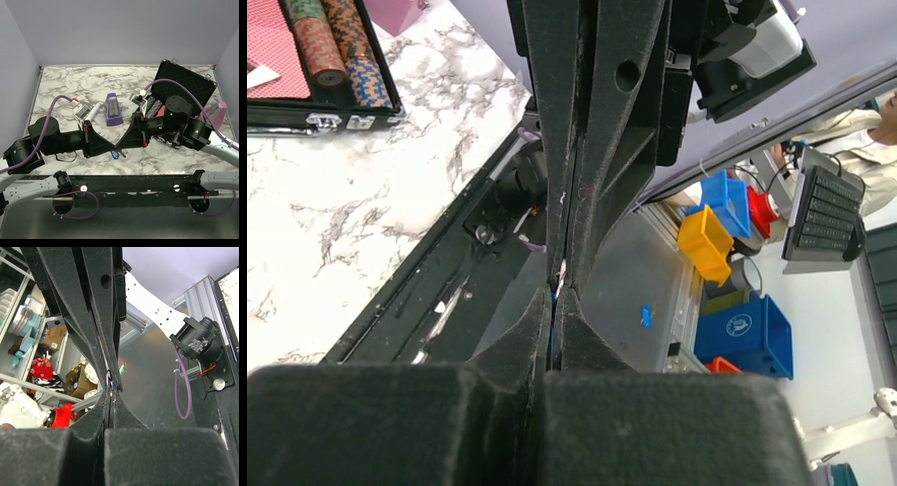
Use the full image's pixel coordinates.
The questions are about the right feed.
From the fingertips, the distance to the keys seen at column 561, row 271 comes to 1 centimetre.
